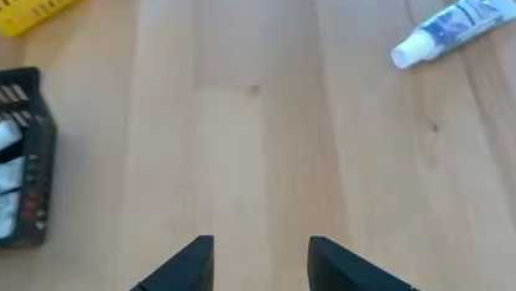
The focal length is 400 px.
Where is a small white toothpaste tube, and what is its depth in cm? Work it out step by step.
Pixel: (484, 10)
Endpoints: (445, 9), (462, 43)
Apparent size = sqrt((462 - 445)^2 + (43 - 9)^2) = 38 px
True size ≈ 2.6 cm
Distance from the camera = focal length * true size / apparent size = 400 * 2.6 / 38 = 27.4 cm
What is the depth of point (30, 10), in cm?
31.7
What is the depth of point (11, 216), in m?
0.253
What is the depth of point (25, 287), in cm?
24.8
